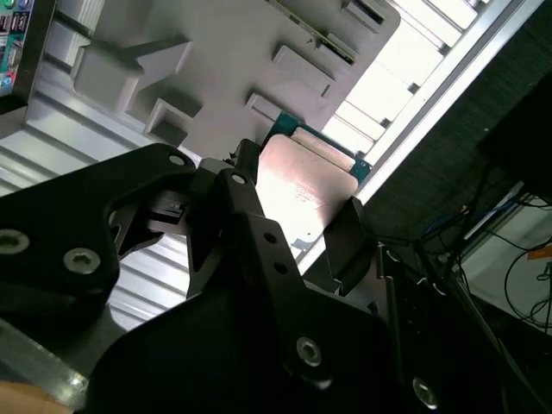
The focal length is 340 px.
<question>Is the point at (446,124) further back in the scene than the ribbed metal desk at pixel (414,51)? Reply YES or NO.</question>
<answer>YES</answer>
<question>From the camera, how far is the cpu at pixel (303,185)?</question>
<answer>0.149 m</answer>
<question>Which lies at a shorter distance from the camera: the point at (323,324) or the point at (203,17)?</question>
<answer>the point at (323,324)</answer>
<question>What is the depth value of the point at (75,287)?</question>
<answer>0.059 m</answer>
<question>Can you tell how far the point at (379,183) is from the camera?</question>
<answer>0.363 m</answer>
